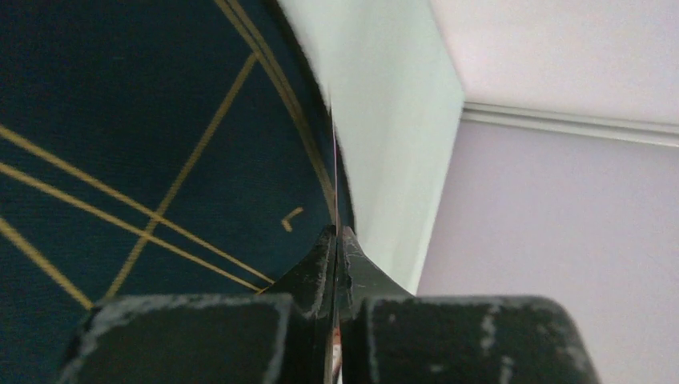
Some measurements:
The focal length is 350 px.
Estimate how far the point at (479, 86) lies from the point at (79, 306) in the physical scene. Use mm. 550 mm
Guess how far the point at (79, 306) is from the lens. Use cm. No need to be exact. 10 cm
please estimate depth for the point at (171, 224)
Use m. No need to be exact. 0.13 m
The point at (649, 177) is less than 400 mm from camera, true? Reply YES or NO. NO
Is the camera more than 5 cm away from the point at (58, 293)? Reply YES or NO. YES
